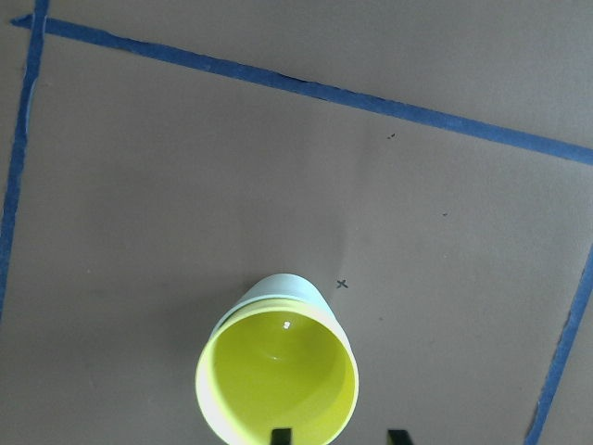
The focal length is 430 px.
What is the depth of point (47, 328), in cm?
30.6
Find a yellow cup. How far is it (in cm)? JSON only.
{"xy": [276, 363], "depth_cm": 28.6}
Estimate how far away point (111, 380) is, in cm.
31.1
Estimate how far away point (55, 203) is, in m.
0.293
